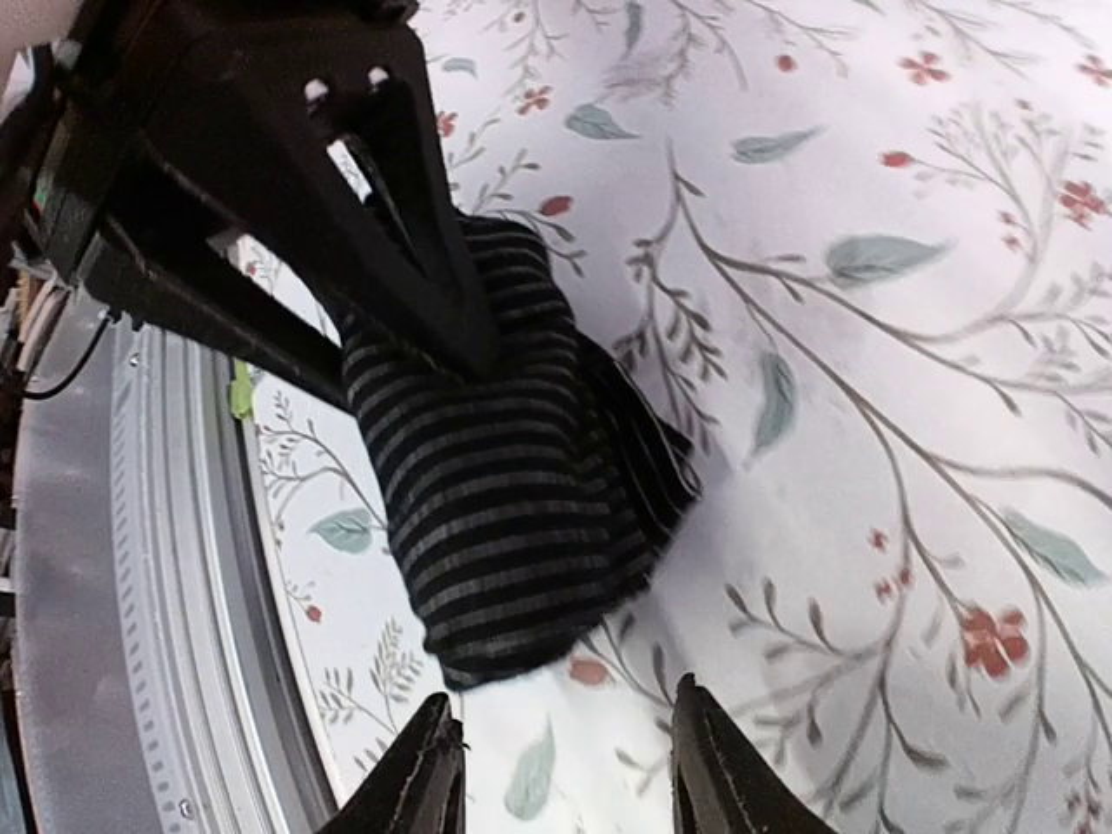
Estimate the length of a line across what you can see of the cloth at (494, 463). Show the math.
True size ≈ 6.1 cm
Edge pixels: (409, 346), (604, 614)
Apparent size = sqrt((604 - 409)^2 + (614 - 346)^2) = 331 px
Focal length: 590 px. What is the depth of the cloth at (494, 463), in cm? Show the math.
Depth = focal length * true size / apparent size = 590 * 6.1 / 331 = 10.9 cm
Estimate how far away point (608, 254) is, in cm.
16.0
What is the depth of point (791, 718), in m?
0.11
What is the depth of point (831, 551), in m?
0.11
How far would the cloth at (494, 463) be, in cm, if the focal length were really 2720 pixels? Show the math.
Depth = focal length * true size / apparent size = 2720 * 6.1 / 331 = 50.1 cm
